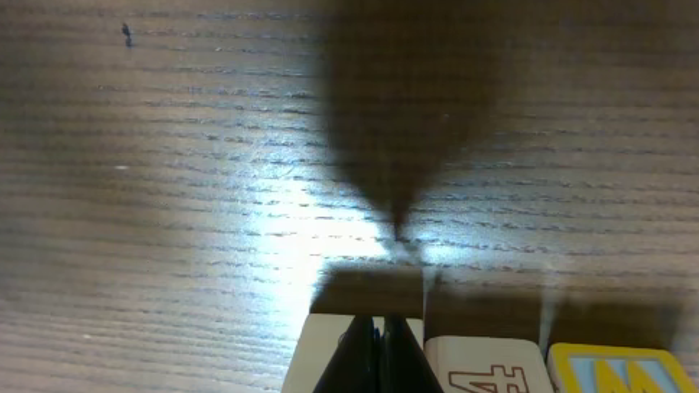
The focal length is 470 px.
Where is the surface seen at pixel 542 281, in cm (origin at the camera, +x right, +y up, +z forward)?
(4.6, -2.0, 11.1)

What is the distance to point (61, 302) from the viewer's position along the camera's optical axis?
13.5 cm

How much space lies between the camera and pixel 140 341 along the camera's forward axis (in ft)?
0.45

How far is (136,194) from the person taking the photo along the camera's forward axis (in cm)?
11.7

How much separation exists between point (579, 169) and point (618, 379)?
0.05 m

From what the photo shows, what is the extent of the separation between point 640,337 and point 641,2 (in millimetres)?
79

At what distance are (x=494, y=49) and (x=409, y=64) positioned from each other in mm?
17

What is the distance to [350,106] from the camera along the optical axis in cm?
10.0

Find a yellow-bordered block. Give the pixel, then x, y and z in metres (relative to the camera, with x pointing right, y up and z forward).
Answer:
(633, 392), at (0.063, -0.044, 0.102)

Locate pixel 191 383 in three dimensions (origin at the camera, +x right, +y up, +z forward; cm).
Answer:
(-4.6, -5.5, 14.1)

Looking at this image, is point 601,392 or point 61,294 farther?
point 61,294

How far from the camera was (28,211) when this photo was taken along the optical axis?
0.12m

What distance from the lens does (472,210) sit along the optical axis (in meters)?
0.11

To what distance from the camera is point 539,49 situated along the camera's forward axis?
0.09m

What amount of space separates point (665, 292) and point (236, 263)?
0.10 m

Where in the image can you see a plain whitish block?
(321,354)

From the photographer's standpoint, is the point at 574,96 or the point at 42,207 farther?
the point at 42,207

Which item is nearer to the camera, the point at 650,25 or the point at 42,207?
the point at 650,25

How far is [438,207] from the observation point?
0.11 m
